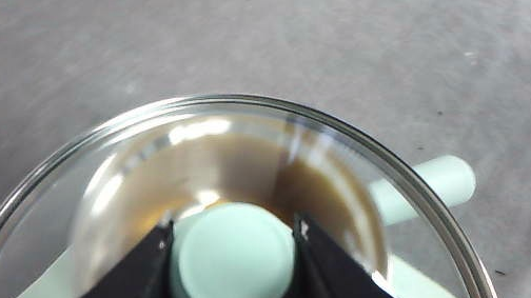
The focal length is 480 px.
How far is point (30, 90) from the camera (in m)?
0.446
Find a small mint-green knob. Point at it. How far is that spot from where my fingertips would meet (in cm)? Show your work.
Where the fingertips would meet: at (238, 232), depth ≈ 12.3 cm
Small mint-green knob: at (232, 258), depth ≈ 10.6 cm
Forward = object depth - fingertip depth = 10.6 - 12.3 = -1.7 cm
Right of the fingertips ≈ -0.1 cm
Down from the fingertips ≈ 0.2 cm
Distance = √(forward² + right² + down²) = √((-1.7)² + (-0.1)² + 0.2²) = 1.7 cm
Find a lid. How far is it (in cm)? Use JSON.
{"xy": [180, 158], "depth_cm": 17.3}
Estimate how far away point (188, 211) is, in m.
0.170
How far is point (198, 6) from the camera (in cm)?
54.0
